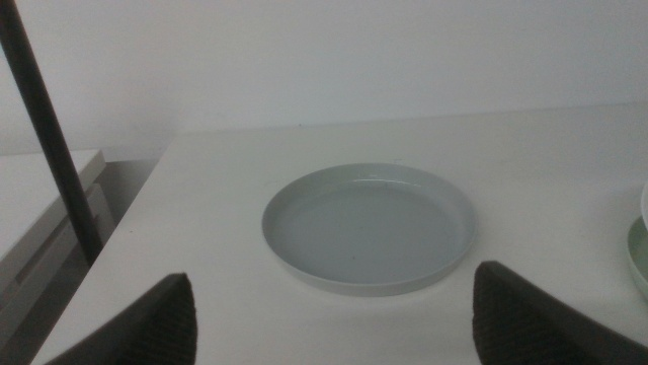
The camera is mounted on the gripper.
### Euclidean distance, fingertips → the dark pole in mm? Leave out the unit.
376

